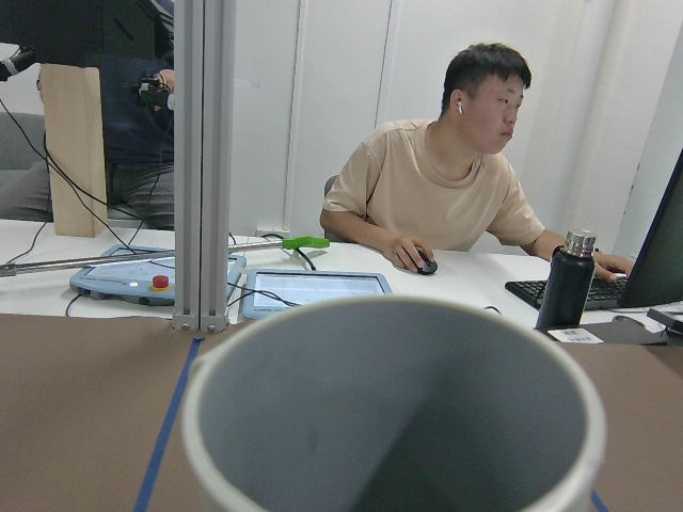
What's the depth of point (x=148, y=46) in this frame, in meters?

I'd say 1.083 meters.

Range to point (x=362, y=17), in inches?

Estimated at 90.7 inches.

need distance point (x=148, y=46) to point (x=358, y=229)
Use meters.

They're about 0.679 meters apart.

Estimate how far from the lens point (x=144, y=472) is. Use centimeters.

Maybe 42.0 centimeters.

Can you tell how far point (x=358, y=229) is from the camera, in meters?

Around 1.383 meters.

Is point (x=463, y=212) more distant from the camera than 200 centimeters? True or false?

false

